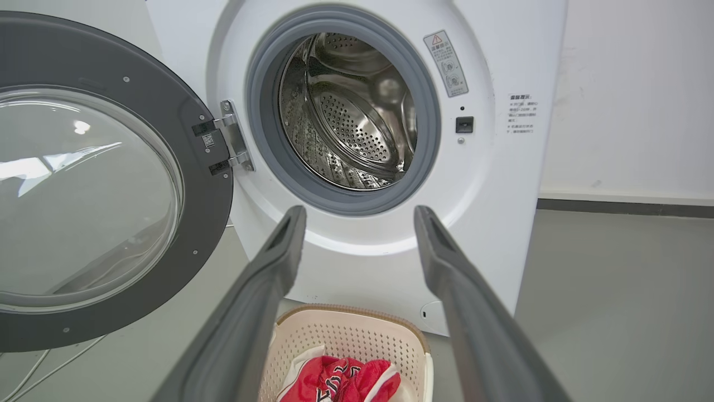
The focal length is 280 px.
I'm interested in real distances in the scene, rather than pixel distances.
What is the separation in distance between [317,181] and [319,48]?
0.418 metres

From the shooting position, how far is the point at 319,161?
0.810 meters

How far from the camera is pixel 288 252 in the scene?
9.0 cm

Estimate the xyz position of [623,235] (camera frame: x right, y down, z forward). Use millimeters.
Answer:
(804, 108, 789)

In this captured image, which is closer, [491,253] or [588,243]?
[491,253]

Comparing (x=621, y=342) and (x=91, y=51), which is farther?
(x=621, y=342)

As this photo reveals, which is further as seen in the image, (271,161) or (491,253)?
(271,161)

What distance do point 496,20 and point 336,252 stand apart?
0.456 m

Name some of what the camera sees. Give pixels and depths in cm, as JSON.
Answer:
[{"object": "white wall", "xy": [630, 95], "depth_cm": 71.2}, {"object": "drum", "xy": [357, 111], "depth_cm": 81.8}]

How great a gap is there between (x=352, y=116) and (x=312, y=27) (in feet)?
1.476

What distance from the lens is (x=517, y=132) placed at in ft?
1.112

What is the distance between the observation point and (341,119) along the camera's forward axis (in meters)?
0.848

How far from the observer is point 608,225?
83.5 cm

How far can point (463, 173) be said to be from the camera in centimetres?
40.9

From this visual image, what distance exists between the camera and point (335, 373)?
1.672 ft

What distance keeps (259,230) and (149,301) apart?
23.9 centimetres

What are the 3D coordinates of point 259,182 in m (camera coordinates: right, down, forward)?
(-0.200, -0.034, 0.583)

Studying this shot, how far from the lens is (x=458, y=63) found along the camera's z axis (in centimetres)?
34.2
